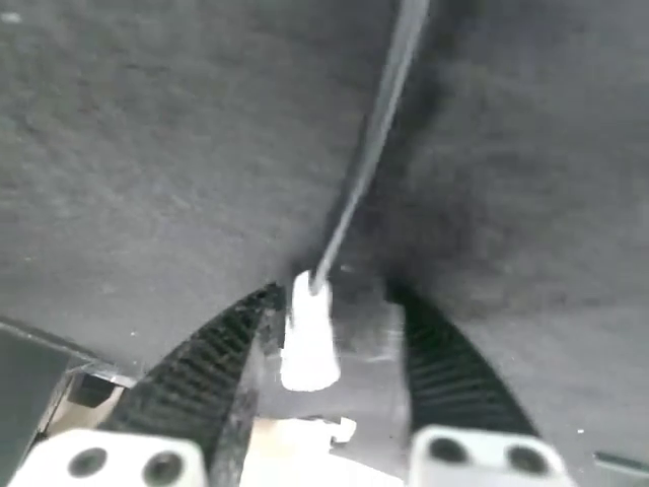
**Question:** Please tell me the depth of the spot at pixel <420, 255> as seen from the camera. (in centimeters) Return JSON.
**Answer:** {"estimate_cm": 10.2}

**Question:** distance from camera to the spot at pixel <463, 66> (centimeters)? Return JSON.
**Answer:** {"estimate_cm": 6.3}

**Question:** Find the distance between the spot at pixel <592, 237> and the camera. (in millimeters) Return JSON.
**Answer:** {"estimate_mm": 88}

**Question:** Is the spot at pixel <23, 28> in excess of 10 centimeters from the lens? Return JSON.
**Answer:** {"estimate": false}

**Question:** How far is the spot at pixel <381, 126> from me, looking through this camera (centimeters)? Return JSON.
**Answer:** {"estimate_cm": 7.4}

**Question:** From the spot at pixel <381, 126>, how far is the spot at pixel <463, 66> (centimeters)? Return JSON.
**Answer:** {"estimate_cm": 1.6}

